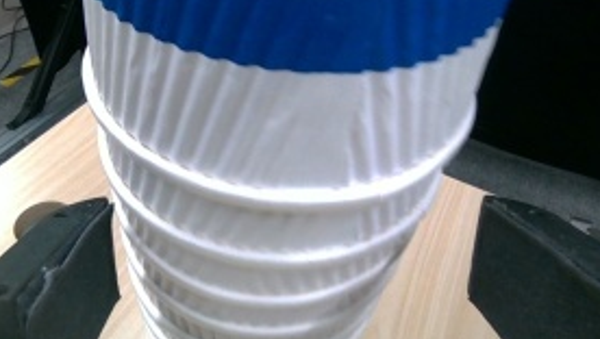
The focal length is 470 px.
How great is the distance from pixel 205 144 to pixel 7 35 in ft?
6.530

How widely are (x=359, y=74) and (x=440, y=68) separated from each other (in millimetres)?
14

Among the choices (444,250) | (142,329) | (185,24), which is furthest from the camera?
(444,250)

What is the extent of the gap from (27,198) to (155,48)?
0.405m

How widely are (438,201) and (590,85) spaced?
2.913ft

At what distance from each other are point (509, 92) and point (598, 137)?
244mm

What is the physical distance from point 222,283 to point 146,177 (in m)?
0.023

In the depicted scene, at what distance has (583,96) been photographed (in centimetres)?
116.5

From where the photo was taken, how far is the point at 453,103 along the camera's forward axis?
8.2 cm

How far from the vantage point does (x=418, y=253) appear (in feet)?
1.348

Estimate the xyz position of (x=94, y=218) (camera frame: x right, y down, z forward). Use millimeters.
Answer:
(-39, 9, 84)

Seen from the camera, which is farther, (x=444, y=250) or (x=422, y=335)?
(x=444, y=250)

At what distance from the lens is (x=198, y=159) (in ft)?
0.223

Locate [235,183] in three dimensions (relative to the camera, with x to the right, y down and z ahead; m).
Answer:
(-0.009, 0.002, 0.065)

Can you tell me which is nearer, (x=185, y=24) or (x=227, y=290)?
(x=185, y=24)

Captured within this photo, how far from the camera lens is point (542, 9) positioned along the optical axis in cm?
105.7

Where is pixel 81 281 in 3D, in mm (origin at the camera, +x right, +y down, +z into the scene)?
(-38, 19, 77)

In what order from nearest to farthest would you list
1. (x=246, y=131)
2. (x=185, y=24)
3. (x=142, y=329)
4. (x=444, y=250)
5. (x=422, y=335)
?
(x=185, y=24)
(x=246, y=131)
(x=142, y=329)
(x=422, y=335)
(x=444, y=250)

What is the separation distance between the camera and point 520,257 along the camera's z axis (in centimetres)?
8.8

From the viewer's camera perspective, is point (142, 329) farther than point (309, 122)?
Yes

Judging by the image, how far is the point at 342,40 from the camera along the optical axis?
6.3cm

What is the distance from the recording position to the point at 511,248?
9.0 cm

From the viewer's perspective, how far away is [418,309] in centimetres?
37.2
